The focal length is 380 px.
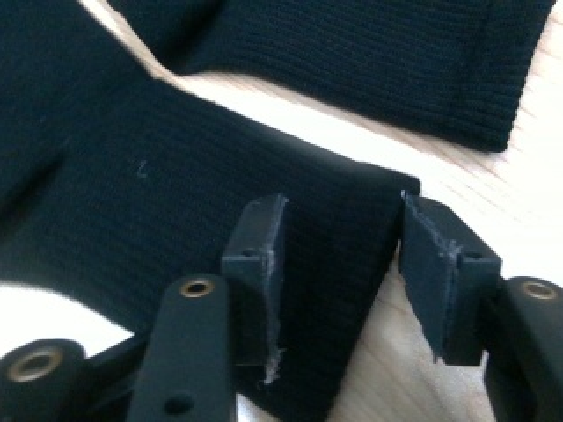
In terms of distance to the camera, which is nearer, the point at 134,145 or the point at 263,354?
the point at 263,354

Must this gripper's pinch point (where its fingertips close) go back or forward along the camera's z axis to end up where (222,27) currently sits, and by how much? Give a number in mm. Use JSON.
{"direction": "forward", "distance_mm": 34}

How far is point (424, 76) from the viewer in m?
0.127

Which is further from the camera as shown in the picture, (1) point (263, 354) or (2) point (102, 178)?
(2) point (102, 178)

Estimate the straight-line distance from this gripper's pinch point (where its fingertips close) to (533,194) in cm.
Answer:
6.2

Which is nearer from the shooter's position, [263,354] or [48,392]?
[48,392]

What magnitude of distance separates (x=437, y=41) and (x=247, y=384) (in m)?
0.127

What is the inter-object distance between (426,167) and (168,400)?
10.0 centimetres

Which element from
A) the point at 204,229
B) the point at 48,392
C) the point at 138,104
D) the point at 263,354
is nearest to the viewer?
the point at 48,392

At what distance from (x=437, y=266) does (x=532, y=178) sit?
6.8cm

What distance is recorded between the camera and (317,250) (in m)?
0.092

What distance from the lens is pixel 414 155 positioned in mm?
120

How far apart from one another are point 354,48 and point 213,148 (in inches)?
2.63

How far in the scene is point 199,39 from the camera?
0.147 m

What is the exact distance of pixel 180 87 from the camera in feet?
0.457

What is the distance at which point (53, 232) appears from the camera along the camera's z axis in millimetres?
103

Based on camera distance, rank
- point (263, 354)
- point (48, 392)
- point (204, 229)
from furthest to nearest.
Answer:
point (204, 229) → point (263, 354) → point (48, 392)

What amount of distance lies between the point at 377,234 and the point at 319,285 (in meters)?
0.018

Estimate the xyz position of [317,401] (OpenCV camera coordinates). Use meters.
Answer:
(0.008, 0.040, 0.079)

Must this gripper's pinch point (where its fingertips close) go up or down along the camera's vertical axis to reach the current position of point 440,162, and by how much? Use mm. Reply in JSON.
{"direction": "up", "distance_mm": 22}

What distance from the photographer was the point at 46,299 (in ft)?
0.370

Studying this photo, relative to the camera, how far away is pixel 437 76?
127mm

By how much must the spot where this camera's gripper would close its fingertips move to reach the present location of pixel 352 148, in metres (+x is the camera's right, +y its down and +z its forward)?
(0.007, -0.027, 0.012)

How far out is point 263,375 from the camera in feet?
0.269

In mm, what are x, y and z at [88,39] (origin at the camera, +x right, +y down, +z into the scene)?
(-73, -65, 150)

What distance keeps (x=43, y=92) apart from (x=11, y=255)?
6.4 centimetres

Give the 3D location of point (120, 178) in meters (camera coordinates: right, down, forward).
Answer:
(-0.043, -0.009, 0.106)
